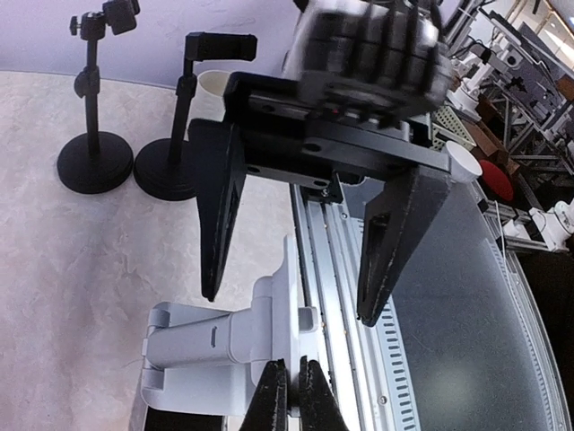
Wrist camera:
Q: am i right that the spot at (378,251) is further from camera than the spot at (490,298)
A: No.
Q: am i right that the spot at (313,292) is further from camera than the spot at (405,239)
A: Yes.
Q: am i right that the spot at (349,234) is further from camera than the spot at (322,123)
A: Yes.
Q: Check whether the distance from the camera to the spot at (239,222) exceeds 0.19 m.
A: Yes.
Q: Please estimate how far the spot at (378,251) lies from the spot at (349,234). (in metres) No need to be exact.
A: ~0.33 m.
